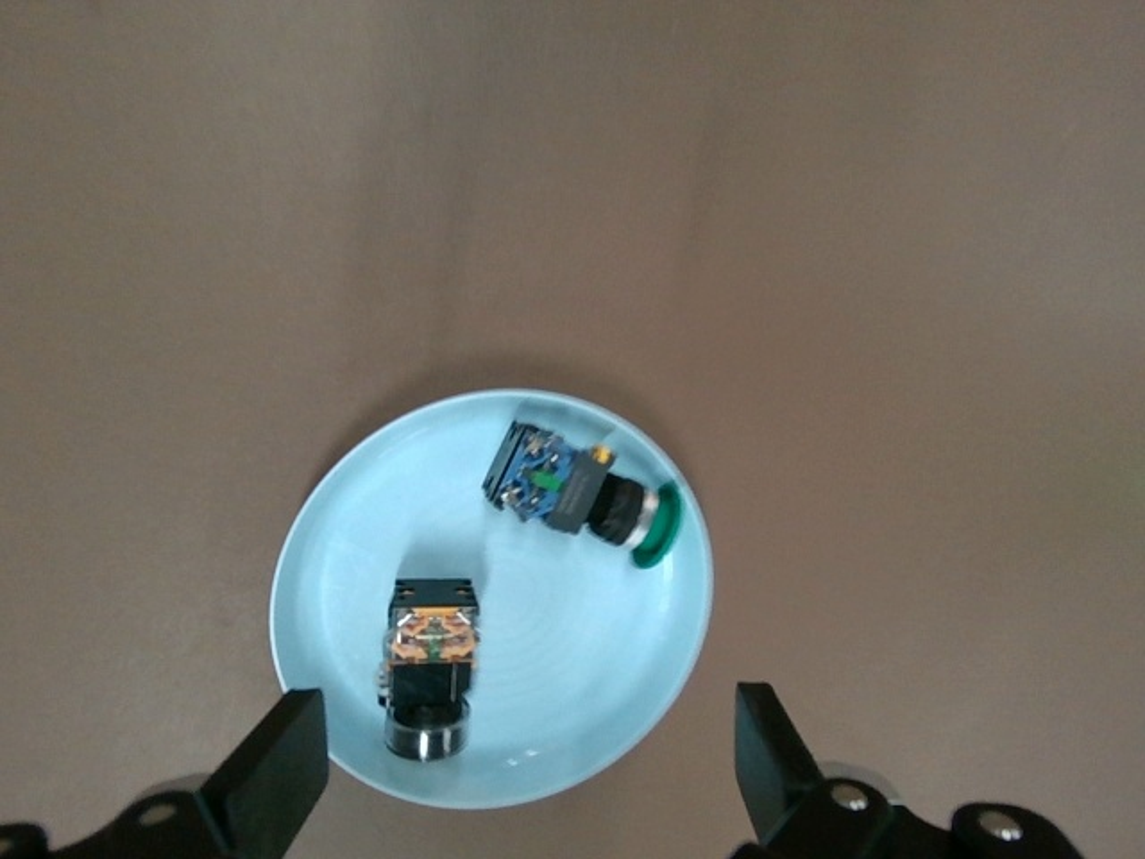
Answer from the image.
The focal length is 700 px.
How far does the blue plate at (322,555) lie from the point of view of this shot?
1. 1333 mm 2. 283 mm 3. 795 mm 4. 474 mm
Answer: 2.
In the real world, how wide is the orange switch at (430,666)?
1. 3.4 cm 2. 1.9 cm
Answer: 1.
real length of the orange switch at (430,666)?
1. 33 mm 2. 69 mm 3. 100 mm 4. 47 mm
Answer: 2.
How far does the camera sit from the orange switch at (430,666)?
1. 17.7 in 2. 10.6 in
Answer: 2.
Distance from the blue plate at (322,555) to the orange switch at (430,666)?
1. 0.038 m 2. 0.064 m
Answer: 2.
